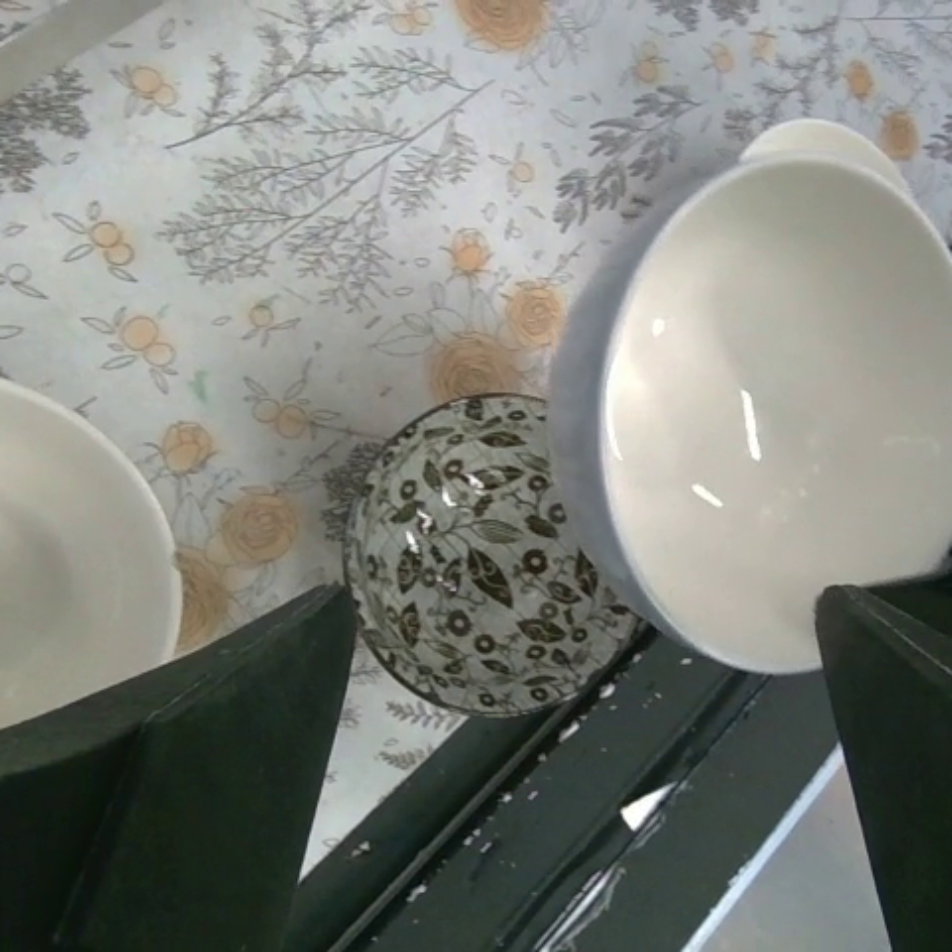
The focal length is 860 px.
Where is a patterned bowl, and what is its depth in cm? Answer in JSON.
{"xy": [496, 623], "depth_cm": 35.0}
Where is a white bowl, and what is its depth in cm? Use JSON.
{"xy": [770, 361], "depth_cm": 23.5}
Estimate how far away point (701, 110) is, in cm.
42.4
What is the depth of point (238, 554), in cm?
32.1
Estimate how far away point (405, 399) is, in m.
0.352
